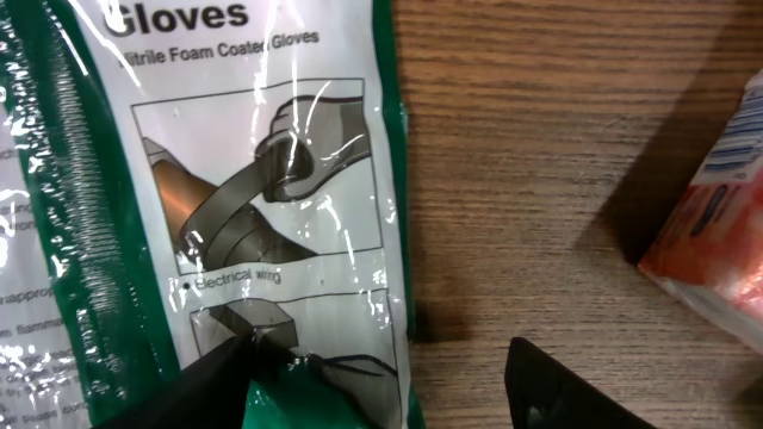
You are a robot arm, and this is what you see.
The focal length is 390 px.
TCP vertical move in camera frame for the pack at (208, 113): up
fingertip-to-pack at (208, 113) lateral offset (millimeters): left: 40
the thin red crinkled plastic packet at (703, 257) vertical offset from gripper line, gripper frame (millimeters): up: 25
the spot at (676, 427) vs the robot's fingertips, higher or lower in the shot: lower
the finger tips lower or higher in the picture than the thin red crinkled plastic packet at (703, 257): lower
